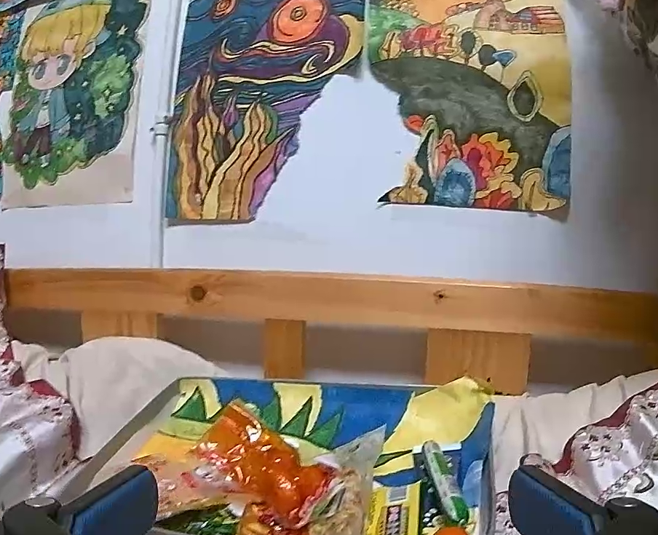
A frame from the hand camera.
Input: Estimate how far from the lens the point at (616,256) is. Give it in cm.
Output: 63cm
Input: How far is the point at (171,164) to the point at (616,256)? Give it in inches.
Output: 24in
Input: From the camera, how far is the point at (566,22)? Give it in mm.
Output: 625mm
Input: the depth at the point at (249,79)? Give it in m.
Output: 0.70m
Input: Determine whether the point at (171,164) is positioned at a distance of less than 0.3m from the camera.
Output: No
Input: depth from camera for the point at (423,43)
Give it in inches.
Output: 26in
